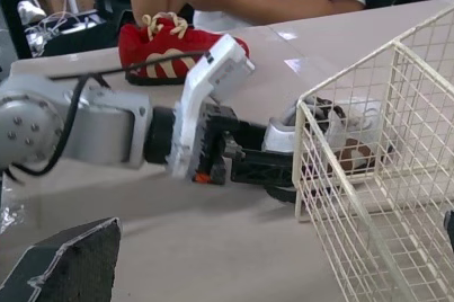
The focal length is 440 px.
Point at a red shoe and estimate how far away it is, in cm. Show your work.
Location: (165, 34)
Opposite edges: (170, 14), (170, 83)
Apparent size = 83 - 14 = 69 px
Actual size ≈ 8.8 cm
Depth = focal length × actual size / apparent size = 440 × 8.8 / 69 = 56.1 cm
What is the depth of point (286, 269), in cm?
31.3
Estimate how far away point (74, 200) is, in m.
0.38
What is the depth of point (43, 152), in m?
0.32
